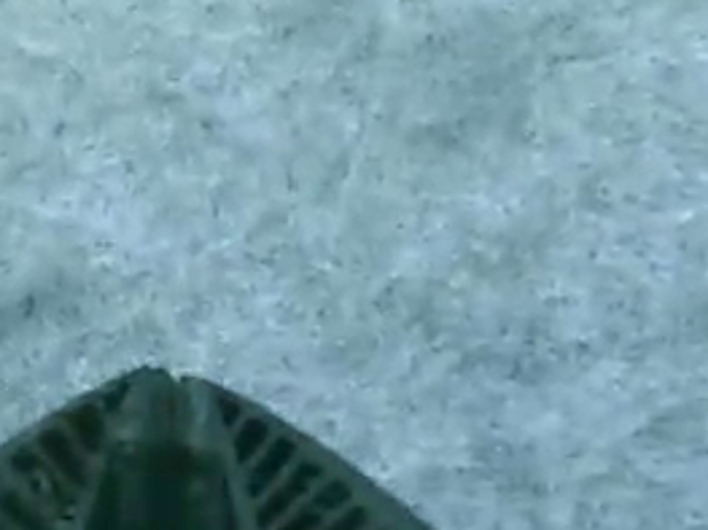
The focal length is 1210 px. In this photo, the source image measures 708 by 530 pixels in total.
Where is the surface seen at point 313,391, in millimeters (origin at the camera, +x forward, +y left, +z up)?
(176, 6, -18)

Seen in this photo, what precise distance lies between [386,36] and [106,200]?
5.0 cm

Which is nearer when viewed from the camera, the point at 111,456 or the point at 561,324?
the point at 111,456

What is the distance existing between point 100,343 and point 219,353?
0.059 feet

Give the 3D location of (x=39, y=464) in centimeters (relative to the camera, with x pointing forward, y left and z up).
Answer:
(11.0, 2.9, -1.8)

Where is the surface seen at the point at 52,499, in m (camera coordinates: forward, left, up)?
(0.106, 0.026, -0.020)

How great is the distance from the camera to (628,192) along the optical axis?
178 mm

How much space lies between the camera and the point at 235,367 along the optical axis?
177mm

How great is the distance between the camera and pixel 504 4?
18.4 cm

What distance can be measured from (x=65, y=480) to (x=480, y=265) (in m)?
0.084

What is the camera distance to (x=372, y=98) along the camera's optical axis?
0.183 metres

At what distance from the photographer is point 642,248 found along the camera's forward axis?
17.7 cm

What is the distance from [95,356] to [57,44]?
5.0 cm

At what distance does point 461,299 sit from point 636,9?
51mm

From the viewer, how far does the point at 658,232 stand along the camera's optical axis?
17.7cm

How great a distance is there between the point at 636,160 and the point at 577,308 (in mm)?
23

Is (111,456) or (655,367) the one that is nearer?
(111,456)

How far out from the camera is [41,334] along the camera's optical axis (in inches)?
7.06

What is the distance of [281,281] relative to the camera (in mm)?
179

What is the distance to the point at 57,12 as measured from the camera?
18.7 centimetres
